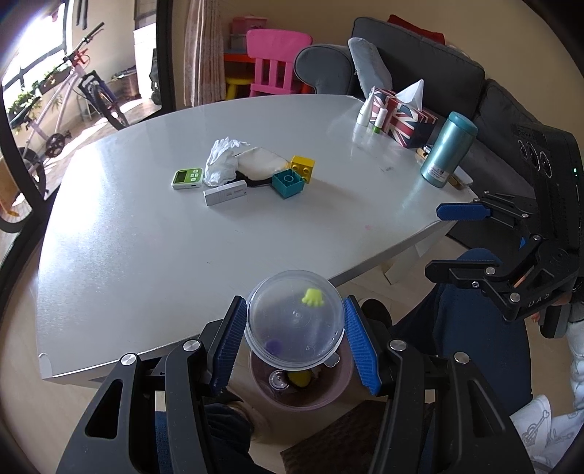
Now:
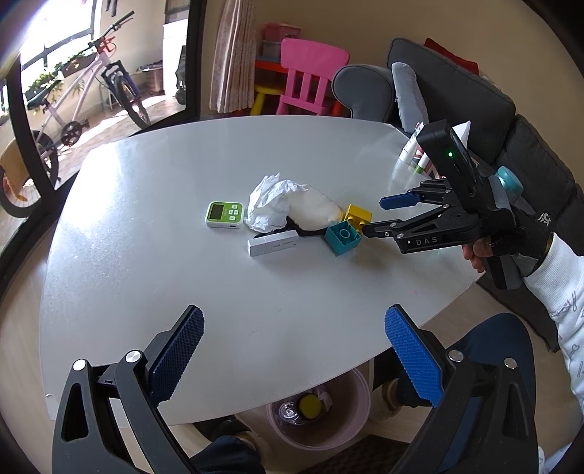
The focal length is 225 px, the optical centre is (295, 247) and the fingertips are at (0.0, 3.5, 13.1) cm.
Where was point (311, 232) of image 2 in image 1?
[259, 181]
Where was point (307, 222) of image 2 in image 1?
[256, 174]
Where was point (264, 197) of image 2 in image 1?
[215, 155]
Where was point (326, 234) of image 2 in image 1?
[272, 182]
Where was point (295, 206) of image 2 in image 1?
[246, 163]
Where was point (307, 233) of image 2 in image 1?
[256, 183]
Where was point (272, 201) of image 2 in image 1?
[221, 157]
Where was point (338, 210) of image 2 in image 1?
[284, 162]
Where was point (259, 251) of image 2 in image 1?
[214, 200]
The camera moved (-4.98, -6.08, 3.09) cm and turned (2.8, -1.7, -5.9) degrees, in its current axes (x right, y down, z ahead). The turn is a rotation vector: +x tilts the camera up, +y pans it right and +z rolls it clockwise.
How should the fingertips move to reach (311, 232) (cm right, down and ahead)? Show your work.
Match in image 1: (259, 181)
Lens distortion: too large to triangulate
Depth by eye ≈ 26.9 cm
Right of the camera = (x - centre x) · depth / focal length = (311 - 295) · 26.9 / 225 = 1.9 cm
Down from the camera = (y - centre y) · depth / focal length = (232 - 247) · 26.9 / 225 = -1.8 cm
Offset = (right, down, depth) - fingertips = (1.9, -1.8, 26.9) - (0.0, 3.5, 13.1) = (1.9, -5.3, 13.8) cm
Between the fingers? no
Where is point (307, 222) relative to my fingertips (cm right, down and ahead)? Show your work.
Match in image 1: (256, 174)
Lens distortion: too large to triangulate
Depth by eye ≈ 27.2 cm
Right of the camera = (x - centre x) · depth / focal length = (307 - 295) · 27.2 / 225 = 1.5 cm
Down from the camera = (y - centre y) · depth / focal length = (222 - 247) · 27.2 / 225 = -3.0 cm
Offset = (right, down, depth) - fingertips = (1.5, -3.0, 27.2) - (0.0, 3.5, 13.1) = (1.5, -6.5, 14.1) cm
Between the fingers? no
